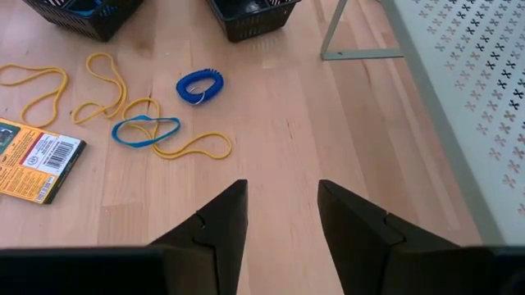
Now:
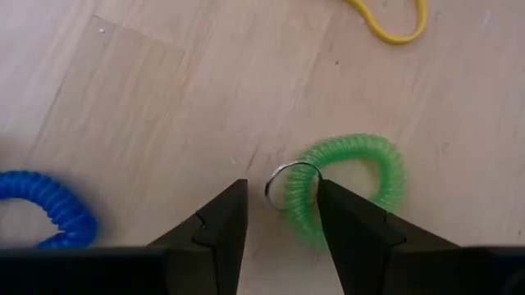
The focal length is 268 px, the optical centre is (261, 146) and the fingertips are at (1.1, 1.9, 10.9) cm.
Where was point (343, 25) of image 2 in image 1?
[200, 161]
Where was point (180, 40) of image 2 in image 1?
[138, 199]
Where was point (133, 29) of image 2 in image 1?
[118, 204]
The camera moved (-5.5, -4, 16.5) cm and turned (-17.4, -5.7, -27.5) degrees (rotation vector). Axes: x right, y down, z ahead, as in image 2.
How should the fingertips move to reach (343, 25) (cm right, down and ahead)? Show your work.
Same point in image 1: (200, 161)
Lens distortion: small
With the camera's turn undone = (200, 161) rotated by (17.4, 5.7, 27.5) degrees = (244, 57)
Shift in x = 244 - 343 = -99 px
Pixels from centre = 244 - 261 = -17 px
Depth = (focal length * move right - pixels from centre * move ahead) / shift = (268 * (-5.5) - (-17) * 16.5) / (-99) = (-1474 - (-280.5)) / (-99) = -1193.5 / (-99) = 12.1 cm
Right of the camera = (x - centre x) * depth / focal length = (343 - 261) * 12.1 / 268 = 3.7 cm
Down from the camera = (y - centre y) * depth / focal length = (25 - 146) * 12.1 / 268 = -5.5 cm
Offset = (right, down, depth) - fingertips = (3.7, -5.5, 12.1) - (1.1, 1.9, 10.9) = (2.6, -7.4, 1.2) cm
If I closed now, would that point be between the fingertips? no
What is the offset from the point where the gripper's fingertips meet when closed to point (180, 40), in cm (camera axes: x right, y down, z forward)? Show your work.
Same point in image 1: (138, 199)
Lens distortion: small
With the camera's turn undone = (138, 199) rotated by (17.4, 5.7, 27.5) degrees = (175, 64)
Shift in y = 64 - 40 = 24 px
Pixels from centre = 64 - 146 = -82 px
Depth = (focal length * move down - pixels from centre * move ahead) / shift = (268 * (-4) - (-82) * 16.5) / 24 = (-1072 - (-1353)) / 24 = 281 / 24 = 11.7 cm
Right of the camera = (x - centre x) * depth / focal length = (180 - 261) * 11.7 / 268 = -3.5 cm
Down from the camera = (y - centre y) * depth / focal length = (40 - 146) * 11.7 / 268 = -4.6 cm
Offset = (right, down, depth) - fingertips = (-3.5, -4.6, 11.7) - (1.1, 1.9, 10.9) = (-4.6, -6.5, 0.8) cm
If I closed now, would that point be between the fingertips? no
